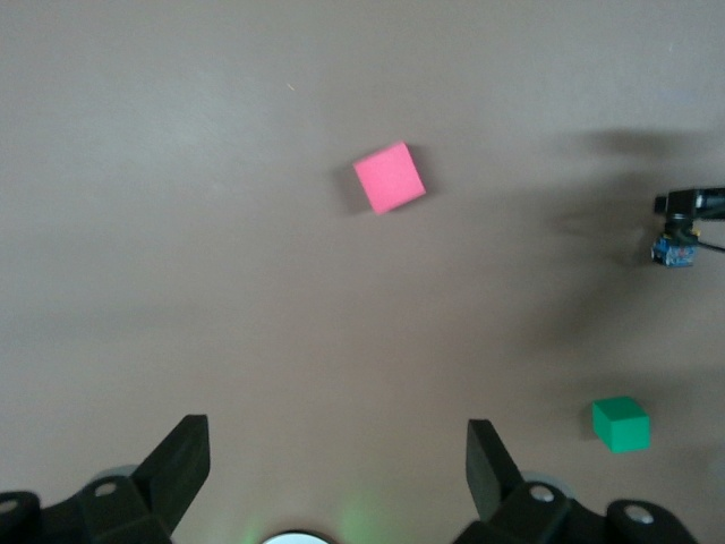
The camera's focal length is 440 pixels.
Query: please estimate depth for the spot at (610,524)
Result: 9.6 centimeters
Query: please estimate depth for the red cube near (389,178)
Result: 47.6 centimeters
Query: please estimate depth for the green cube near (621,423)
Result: 56.1 centimeters
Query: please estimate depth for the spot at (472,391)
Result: 60.6 centimeters
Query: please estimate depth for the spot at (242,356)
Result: 59.2 centimeters
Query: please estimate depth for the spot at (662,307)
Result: 57.4 centimeters
